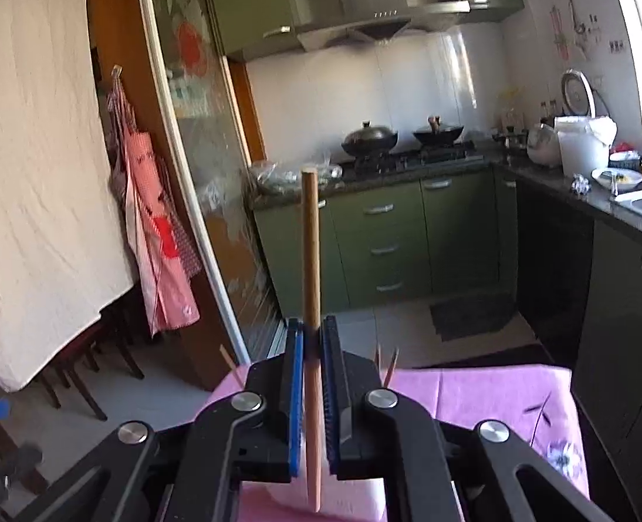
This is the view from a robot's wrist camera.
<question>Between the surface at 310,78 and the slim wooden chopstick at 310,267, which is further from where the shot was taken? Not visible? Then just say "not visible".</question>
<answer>the surface at 310,78</answer>
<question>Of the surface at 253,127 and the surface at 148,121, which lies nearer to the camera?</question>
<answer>the surface at 148,121</answer>
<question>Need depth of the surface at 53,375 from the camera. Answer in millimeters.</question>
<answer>~1976 millimeters</answer>
